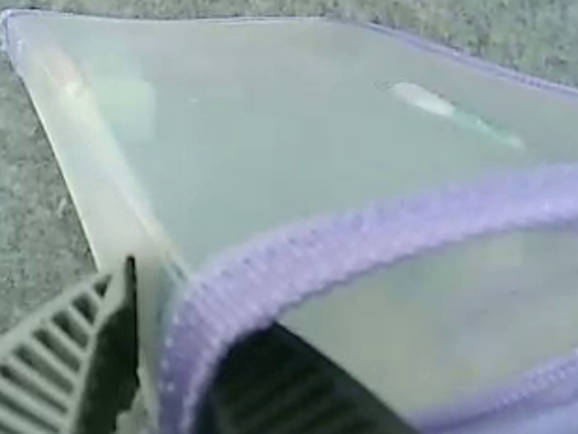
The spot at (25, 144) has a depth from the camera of 28 centimetres.
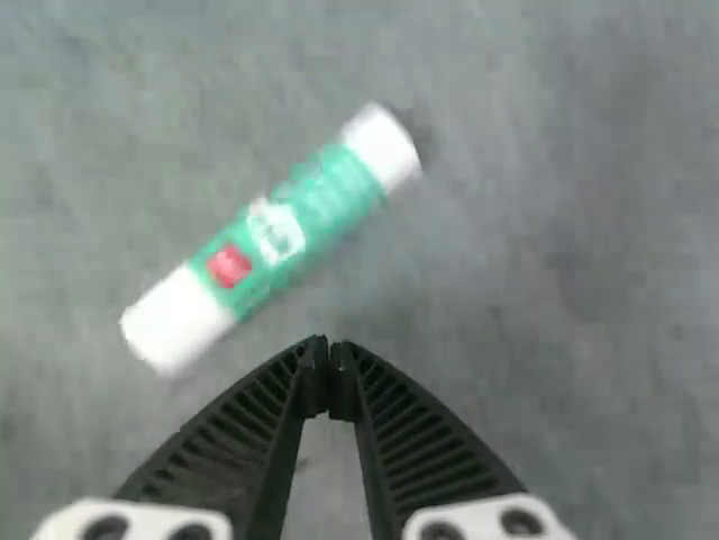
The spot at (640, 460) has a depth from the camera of 13 centimetres.
